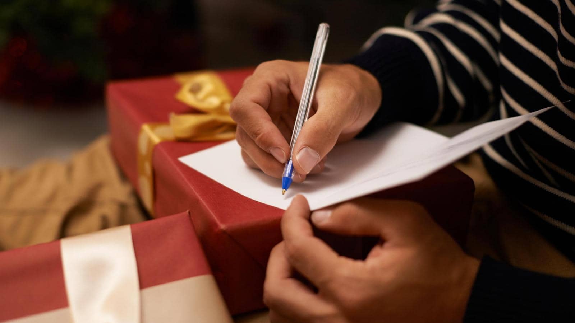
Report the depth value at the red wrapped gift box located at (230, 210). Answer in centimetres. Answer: roughly 44.7 cm
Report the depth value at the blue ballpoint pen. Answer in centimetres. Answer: roughly 49.6 cm
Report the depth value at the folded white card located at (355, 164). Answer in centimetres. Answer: roughly 51.0 cm
